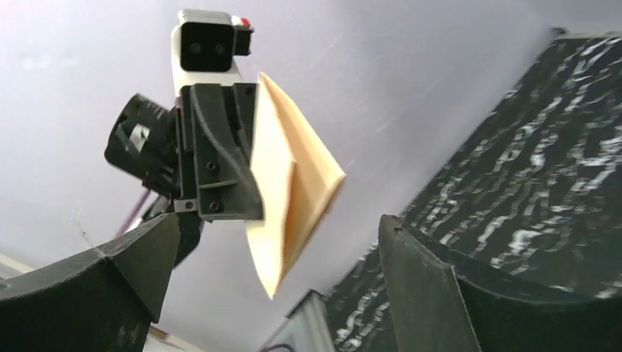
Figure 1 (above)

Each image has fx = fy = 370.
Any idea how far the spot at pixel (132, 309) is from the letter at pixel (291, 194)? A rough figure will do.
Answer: 8 cm
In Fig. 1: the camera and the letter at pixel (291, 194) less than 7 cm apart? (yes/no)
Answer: no
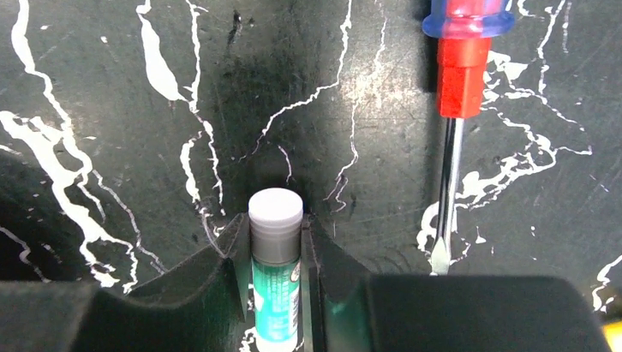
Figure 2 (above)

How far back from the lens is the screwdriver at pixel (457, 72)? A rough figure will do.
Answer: 11 cm
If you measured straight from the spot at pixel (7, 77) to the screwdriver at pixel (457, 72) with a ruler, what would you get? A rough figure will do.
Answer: 15 cm
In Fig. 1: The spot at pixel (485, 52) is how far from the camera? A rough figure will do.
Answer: 75 cm
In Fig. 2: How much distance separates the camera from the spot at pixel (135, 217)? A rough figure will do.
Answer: 15 cm
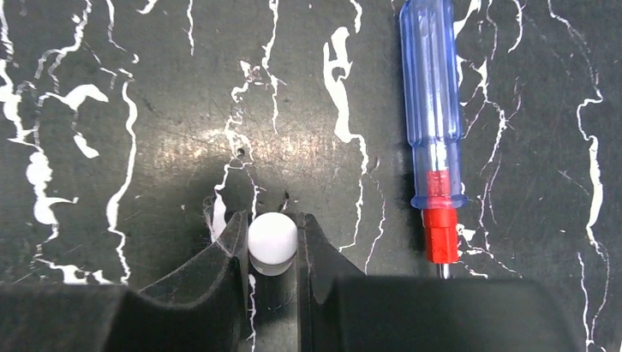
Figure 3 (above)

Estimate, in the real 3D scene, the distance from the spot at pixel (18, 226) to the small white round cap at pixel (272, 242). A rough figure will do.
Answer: 10 cm
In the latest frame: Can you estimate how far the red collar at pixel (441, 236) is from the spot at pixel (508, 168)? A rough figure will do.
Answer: 6 cm
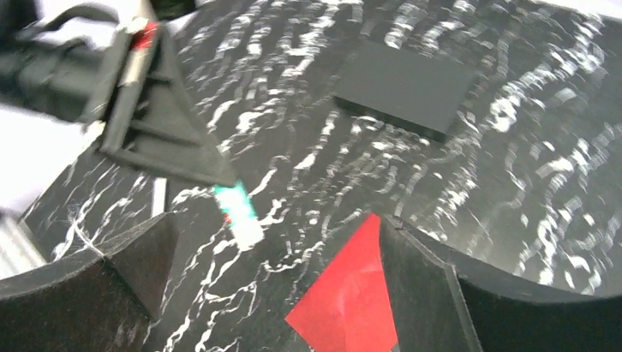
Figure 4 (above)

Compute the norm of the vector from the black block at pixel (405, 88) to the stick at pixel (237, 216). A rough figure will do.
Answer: 32 cm
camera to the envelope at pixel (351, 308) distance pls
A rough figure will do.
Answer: 42 cm
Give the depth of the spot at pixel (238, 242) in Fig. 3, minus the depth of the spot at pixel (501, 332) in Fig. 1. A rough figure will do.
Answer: 4 cm
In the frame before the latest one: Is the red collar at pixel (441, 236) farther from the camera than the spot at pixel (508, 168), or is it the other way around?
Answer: the spot at pixel (508, 168)
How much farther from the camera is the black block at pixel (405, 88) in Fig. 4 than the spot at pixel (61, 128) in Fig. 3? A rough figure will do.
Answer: 34 cm
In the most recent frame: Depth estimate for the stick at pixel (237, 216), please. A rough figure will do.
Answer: 26 cm
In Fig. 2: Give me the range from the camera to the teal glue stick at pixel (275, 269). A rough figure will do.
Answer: 14 cm
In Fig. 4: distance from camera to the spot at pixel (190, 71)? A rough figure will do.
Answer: 64 cm
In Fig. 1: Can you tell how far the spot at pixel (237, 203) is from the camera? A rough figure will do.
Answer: 24 cm
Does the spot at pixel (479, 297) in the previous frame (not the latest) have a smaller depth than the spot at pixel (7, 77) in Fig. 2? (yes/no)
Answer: yes
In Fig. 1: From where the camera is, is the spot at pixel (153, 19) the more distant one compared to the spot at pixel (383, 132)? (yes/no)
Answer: no
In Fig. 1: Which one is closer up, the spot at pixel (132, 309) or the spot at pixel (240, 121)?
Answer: the spot at pixel (132, 309)
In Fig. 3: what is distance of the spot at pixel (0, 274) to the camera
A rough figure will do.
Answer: 14 cm
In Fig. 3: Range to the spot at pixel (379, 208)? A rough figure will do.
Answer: 18 cm
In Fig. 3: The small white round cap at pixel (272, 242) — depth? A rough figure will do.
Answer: 13 cm
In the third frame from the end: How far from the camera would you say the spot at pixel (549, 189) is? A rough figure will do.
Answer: 15 cm
